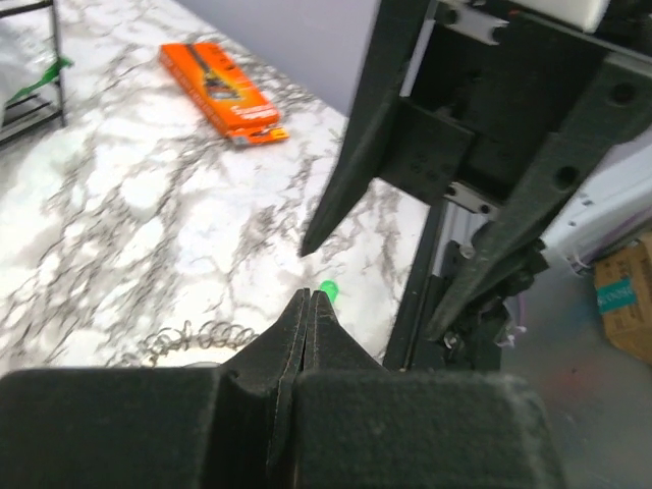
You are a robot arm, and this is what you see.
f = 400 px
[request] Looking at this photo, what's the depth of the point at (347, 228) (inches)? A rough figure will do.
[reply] approximately 22 in
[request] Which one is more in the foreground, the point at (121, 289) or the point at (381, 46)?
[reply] the point at (381, 46)
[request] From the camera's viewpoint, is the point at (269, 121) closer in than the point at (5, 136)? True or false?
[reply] false
